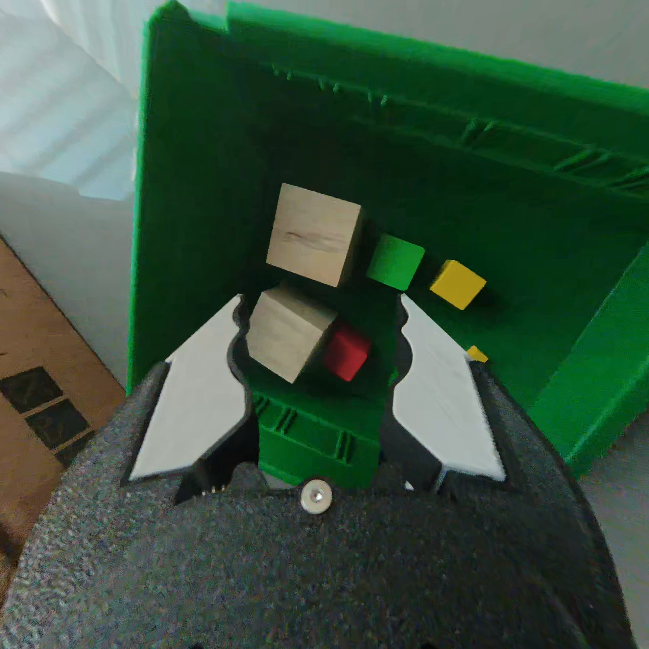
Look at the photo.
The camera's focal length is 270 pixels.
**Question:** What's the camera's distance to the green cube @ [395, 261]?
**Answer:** 0.180 m.

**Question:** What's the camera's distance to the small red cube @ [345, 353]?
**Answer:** 0.208 m.

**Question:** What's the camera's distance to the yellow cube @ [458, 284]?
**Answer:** 0.180 m.

